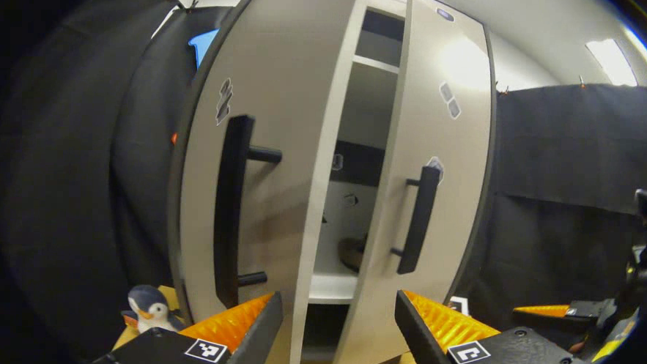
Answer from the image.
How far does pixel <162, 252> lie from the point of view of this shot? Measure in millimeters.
Approx. 812 mm
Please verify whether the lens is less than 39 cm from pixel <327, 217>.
No
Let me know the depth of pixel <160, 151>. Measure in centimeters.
Approx. 78.8 cm
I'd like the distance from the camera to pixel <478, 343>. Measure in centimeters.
Approx. 5.4 cm
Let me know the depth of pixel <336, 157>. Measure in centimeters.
Approx. 63.5 cm
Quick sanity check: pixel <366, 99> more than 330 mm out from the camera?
Yes
